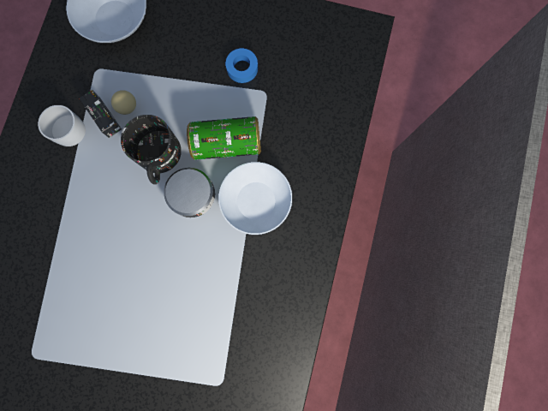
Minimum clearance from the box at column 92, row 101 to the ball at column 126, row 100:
1.1 cm
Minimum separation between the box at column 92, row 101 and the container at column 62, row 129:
2.1 cm
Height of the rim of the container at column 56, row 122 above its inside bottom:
3.8 cm
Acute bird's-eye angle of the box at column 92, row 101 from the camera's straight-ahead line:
37°
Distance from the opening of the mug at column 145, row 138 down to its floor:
7.0 cm
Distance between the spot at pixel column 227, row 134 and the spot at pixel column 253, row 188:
10.9 cm
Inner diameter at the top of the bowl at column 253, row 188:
12.2 cm
